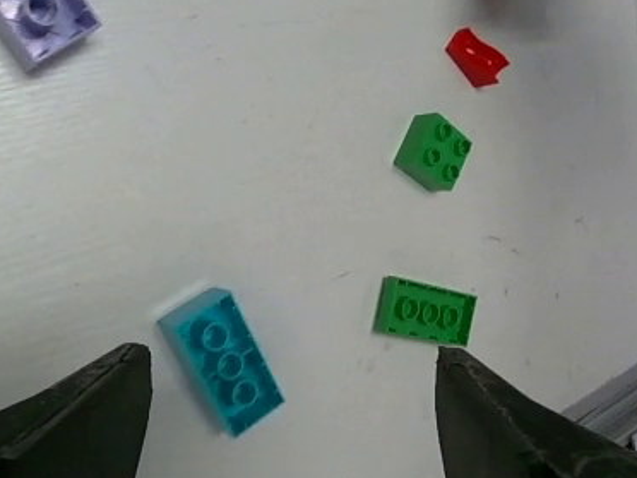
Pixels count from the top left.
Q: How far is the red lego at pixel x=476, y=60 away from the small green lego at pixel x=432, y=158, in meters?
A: 0.071m
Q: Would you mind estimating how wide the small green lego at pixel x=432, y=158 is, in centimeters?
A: 3.6cm
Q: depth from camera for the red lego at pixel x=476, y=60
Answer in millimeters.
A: 388mm
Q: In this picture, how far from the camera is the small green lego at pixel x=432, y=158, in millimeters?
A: 367mm
